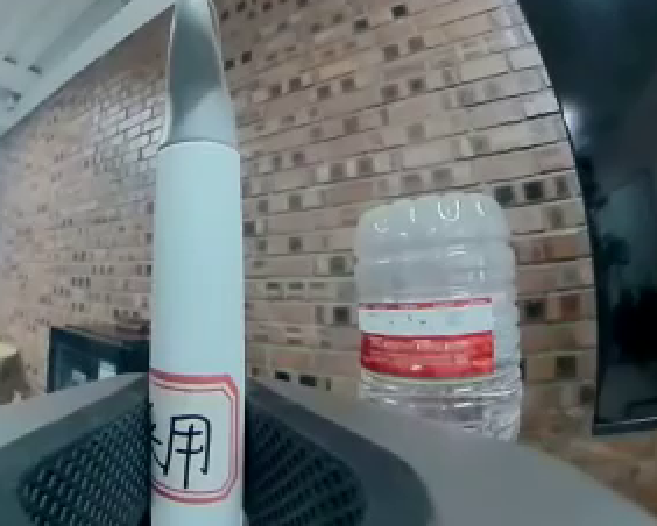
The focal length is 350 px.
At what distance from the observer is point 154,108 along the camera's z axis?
131.5 centimetres

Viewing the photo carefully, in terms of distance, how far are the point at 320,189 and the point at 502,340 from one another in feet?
2.096

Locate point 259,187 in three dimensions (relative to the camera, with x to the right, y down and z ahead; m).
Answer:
(-0.209, -0.236, 1.080)

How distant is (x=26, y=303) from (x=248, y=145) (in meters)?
1.873

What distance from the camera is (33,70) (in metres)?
2.077

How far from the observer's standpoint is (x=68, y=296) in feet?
4.915

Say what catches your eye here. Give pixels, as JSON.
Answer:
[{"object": "white broom handle", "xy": [192, 294]}]

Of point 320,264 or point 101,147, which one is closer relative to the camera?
point 320,264

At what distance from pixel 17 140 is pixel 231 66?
2423 mm

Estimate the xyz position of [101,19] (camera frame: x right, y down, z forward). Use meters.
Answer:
(-1.527, -1.737, 1.731)

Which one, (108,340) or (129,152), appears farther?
(129,152)

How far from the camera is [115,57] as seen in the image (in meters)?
1.494

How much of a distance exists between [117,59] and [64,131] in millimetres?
643

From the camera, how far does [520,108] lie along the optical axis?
32.28 inches

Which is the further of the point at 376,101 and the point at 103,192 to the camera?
the point at 103,192

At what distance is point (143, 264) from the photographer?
128.0cm

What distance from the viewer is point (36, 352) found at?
1.625 metres

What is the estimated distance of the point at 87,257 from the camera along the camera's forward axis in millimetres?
1446
